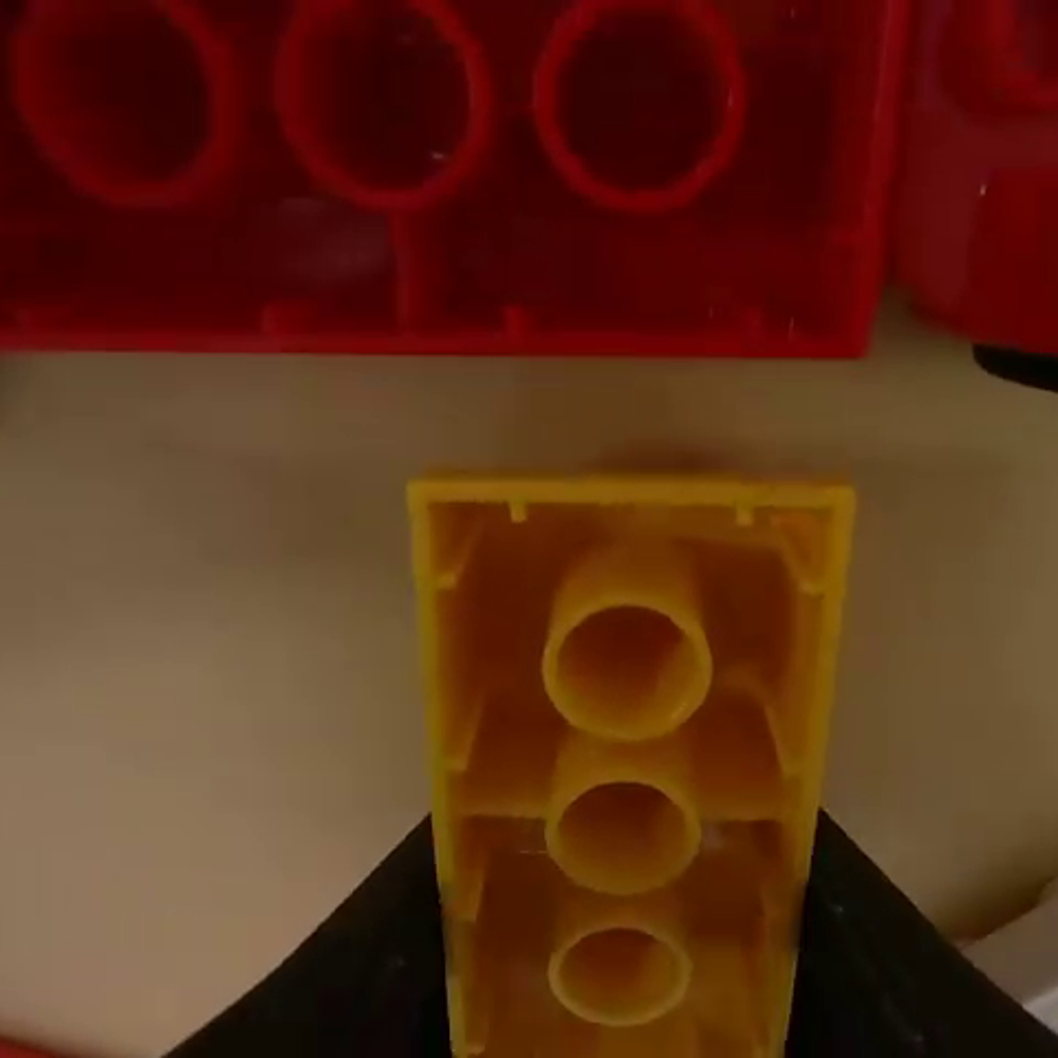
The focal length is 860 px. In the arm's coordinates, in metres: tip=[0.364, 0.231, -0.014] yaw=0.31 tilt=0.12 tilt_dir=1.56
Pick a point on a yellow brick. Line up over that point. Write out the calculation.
Yellow brick: pixel (752, 772)
Where the gripper would land: (622, 849)
Error right in the image ≈ 0.012 m
Error up in the image ≈ 0.020 m
Image right, in the arm's axes = (cos(yaw), sin(yaw)) = (cos(0.31), sin(0.31)) = (0.952, 0.305)
Image up, in the arm's axes = (-sin(yaw), cos(yaw)) = (-0.305, 0.952)
Move = error right × image right + error up × image up = 0.012 × (0.952, 0.305) + 0.020 × (-0.305, 0.952) = (0.005, 0.023) m
Target = tip + move = (0.364, 0.231) + (0.005, 0.023) = (0.369, 0.254) m
Distance to move = √(0.005² + 0.023²) = 0.024 m
Already lined up (within 0.02 m)? 0.024 ≥ 0.02, so no
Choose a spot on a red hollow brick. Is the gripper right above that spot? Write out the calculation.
Red hollow brick: pixel (402, 245)
Where the gripper would land: (622, 849)
Error right in the image ≈ -0.014 m
Error up in the image ≈ 0.063 m
Image right, in the arm's axes = (cos(yaw), sin(yaw)) = (cos(0.31), sin(0.31)) = (0.952, 0.305)
Image up, in the arm's axes = (-sin(yaw), cos(yaw)) = (-0.305, 0.952)
Move = error right × image right + error up × image up = -0.014 × (0.952, 0.305) + 0.063 × (-0.305, 0.952) = (-0.033, 0.056) m
Target = tip + move = (0.364, 0.231) + (-0.033, 0.056) = (0.331, 0.287) m
Distance to move = √((-0.033)² + 0.056²) = 0.065 m
Lined up (within 0.02 m)? 0.065 ≥ 0.02, so no
